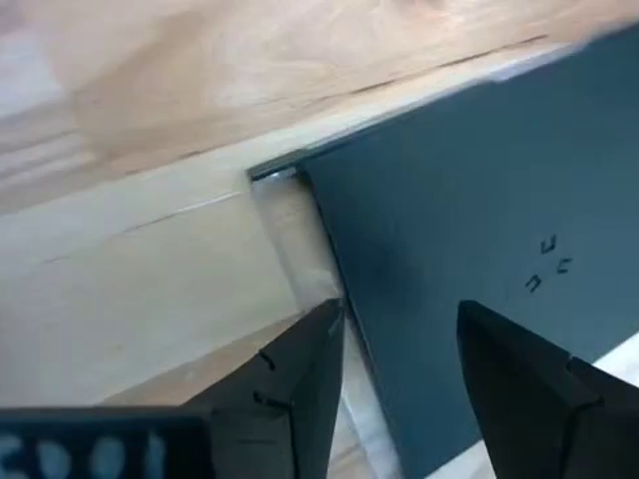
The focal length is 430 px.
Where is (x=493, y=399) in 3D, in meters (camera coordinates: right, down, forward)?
(0.034, 0.031, 0.080)

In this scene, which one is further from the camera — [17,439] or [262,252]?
[262,252]

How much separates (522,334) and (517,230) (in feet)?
0.204

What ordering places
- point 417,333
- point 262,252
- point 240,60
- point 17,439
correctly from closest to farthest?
1. point 17,439
2. point 240,60
3. point 262,252
4. point 417,333

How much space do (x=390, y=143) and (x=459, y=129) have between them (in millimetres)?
21

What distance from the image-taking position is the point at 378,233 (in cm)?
11.5

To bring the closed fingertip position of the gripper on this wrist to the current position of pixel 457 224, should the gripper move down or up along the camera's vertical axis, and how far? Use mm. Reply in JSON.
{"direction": "up", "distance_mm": 25}

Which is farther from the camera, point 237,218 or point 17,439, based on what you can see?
point 237,218

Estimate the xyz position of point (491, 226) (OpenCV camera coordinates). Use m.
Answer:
(0.053, -0.004, 0.129)

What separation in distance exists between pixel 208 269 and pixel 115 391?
3.8 centimetres

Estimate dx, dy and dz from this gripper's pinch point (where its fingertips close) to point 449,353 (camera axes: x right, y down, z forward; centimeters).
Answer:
(2.2, 1.8, 3.2)

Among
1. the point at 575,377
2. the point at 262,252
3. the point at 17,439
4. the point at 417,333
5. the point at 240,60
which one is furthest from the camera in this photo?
the point at 417,333

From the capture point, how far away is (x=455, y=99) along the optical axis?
0.108 metres

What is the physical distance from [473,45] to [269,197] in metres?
0.063

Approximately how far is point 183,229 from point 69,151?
0.083ft

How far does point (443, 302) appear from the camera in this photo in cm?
13.2

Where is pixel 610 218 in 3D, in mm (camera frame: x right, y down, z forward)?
(109, -8, 151)

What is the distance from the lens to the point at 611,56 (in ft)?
0.406

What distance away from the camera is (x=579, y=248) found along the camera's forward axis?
0.488ft

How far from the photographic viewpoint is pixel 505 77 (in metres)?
0.112

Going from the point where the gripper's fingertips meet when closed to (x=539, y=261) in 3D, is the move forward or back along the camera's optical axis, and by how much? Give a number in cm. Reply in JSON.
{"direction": "forward", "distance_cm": 3.4}

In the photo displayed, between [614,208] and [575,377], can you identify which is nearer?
[575,377]

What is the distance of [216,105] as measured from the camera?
0.088 m

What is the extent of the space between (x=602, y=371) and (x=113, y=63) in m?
0.097

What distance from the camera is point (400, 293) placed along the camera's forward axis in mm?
124

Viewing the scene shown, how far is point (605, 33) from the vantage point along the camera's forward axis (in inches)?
4.69

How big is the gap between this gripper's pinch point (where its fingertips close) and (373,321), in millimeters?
17
